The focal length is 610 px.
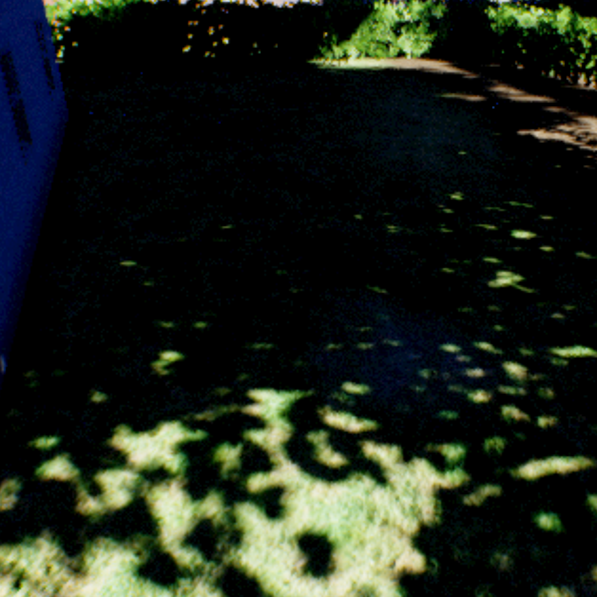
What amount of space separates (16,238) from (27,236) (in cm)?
76

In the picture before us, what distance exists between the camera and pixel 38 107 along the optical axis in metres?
11.8

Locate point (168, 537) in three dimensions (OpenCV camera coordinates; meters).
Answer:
(-0.84, 1.64, 4.73)

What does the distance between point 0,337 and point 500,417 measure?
16.1 ft

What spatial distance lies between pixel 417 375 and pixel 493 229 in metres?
3.96

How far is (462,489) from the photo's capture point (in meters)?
4.74

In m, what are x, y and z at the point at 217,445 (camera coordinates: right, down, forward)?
(-0.60, 1.20, 5.48)

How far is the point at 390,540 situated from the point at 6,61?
351 inches

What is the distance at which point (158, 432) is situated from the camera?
225 inches

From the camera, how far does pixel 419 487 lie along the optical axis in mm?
4810

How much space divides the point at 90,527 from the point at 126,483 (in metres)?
0.41

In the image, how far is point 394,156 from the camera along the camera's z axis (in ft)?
41.4

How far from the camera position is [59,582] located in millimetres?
4533

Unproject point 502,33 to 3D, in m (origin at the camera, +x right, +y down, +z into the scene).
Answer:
(8.45, -10.96, 23.05)

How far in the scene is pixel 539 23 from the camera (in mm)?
20436

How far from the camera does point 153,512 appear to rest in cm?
494

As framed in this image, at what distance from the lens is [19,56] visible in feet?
34.5

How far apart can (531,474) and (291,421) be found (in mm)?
2107
